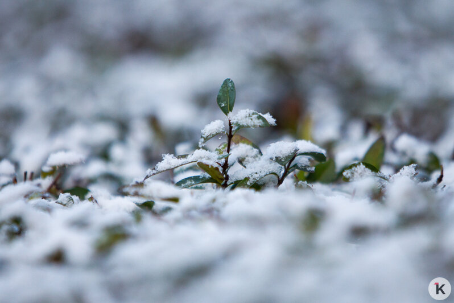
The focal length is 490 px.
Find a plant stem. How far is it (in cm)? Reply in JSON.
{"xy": [227, 158], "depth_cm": 29.6}
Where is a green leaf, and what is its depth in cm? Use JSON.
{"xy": [366, 166], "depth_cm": 30.2}
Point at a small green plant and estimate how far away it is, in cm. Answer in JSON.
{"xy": [241, 152], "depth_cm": 31.3}
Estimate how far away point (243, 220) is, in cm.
23.0
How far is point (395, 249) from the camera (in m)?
0.197
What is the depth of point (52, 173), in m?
0.353
